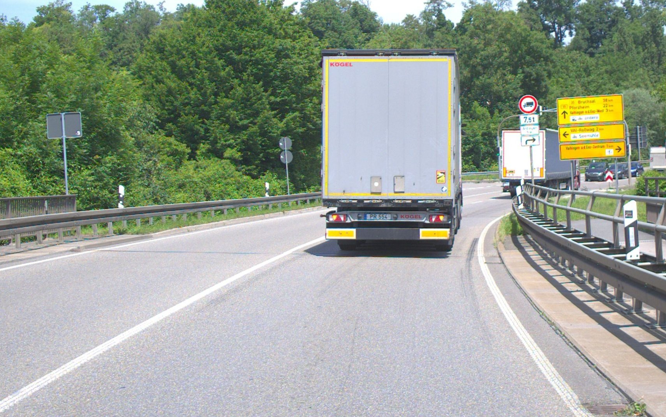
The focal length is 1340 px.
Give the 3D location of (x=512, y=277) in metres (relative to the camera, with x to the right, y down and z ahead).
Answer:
(2.74, 1.04, 20.39)

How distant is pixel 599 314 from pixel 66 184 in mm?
24751

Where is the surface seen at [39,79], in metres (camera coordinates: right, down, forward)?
(-7.88, -3.45, 35.95)

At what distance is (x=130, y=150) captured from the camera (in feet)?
134

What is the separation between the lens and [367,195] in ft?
82.0

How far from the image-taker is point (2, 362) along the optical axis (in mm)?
11105

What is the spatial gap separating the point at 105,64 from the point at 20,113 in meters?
6.27

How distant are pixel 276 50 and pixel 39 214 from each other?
36788 mm

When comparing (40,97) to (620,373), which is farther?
(40,97)

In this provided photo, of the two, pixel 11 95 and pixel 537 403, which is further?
pixel 11 95

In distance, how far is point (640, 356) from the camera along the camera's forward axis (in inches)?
434

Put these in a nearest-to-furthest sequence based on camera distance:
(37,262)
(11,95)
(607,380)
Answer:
(607,380), (37,262), (11,95)

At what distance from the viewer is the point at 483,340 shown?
41.5 ft

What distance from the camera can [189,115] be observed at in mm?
64761

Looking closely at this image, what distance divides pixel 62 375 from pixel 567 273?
11135 mm

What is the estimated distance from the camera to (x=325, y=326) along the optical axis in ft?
45.0

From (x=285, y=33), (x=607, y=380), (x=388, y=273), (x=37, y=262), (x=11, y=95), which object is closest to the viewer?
(x=607, y=380)

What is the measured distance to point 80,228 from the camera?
32.7 metres

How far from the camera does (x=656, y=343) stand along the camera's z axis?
11.7 meters

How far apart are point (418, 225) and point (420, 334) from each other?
1323cm

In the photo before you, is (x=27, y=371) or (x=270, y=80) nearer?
(x=27, y=371)

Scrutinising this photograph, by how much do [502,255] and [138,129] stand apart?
19.5 metres

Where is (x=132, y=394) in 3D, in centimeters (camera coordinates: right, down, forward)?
(-143, 132, 953)
